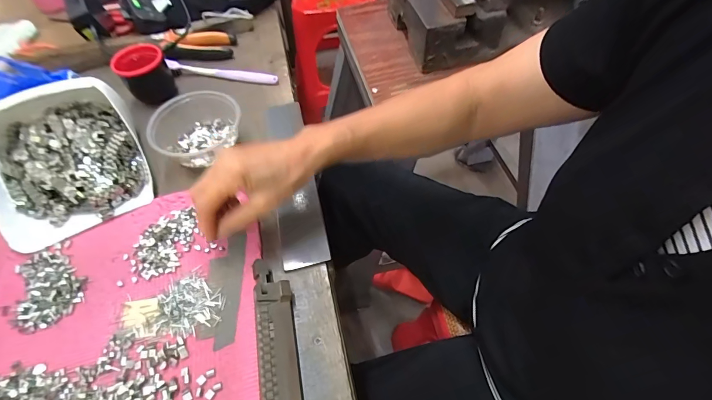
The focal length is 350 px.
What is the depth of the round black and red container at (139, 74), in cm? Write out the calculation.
Opposite edges: (130, 45), (159, 104)
True span parallel to the image plane ≈ 9.6 cm
Span in pixels = √((159 − 130)² + (104 − 45)²) = 66 px
Distance from the camera = focal length × true span ÷ span in pixels = 350 × 9.6 ÷ 66 = 50.9 cm
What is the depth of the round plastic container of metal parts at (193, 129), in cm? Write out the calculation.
Opposite edges: (145, 130), (238, 130)
True span parallel to the image plane ≈ 11.6 cm
Span in pixels = 238 − 145 = 93 px
Distance from the camera = focal length × true span ÷ span in pixels = 350 × 11.6 ÷ 93 = 43.7 cm
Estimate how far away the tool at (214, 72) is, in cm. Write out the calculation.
Opposite edges: (167, 65), (278, 81)
True span parallel to the image plane ≈ 17.1 cm
Span in pixels = √((278 − 167)² + (81 − 65)²) = 112 px
Distance from the camera = focal length × true span ÷ span in pixels = 350 × 17.1 ÷ 112 = 53.4 cm
